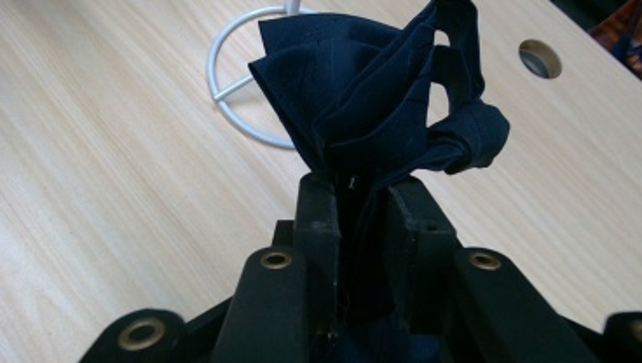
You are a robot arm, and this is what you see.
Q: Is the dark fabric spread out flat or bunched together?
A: The dark fabric is bunched together.
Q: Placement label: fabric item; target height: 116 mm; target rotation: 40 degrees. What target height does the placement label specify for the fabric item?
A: 116 mm
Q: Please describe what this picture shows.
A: A black gripper holds a piece of dark navy fabric above a light wooden table, on which a white ring-shaped wire object is partly visible behind the fabric.
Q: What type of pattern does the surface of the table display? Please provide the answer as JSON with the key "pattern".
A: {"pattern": "wood grain"}
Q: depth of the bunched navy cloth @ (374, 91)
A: Roughly 0.095 m.
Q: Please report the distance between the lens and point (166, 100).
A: Roughly 0.280 m.
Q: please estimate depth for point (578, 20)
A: Roughly 1.403 m.
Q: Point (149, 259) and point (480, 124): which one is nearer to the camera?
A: Point (480, 124).
